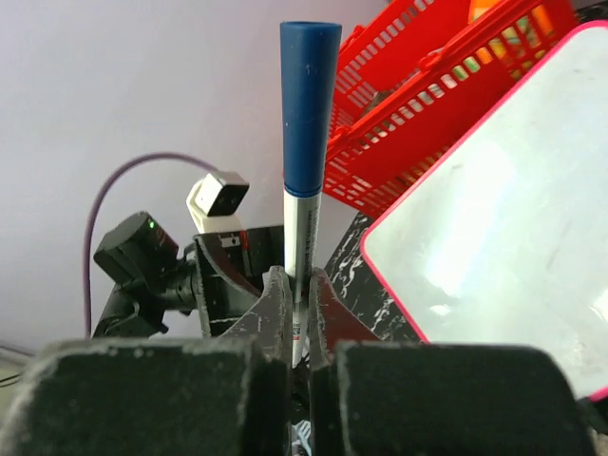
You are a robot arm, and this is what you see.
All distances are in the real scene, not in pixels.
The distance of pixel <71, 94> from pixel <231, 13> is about 32.3 cm.
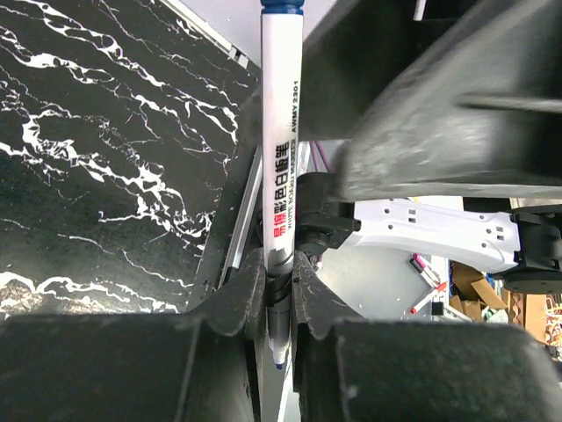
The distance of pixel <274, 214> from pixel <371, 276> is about 55.4 cm.
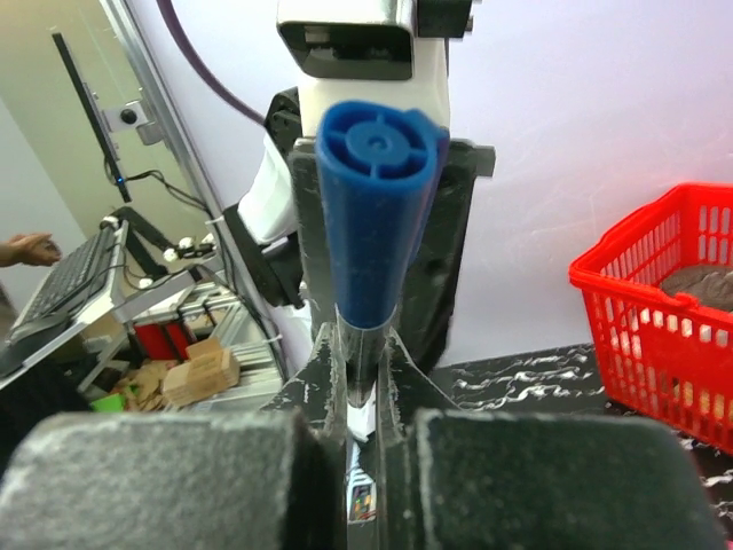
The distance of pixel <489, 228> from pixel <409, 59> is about 64.2 cm.
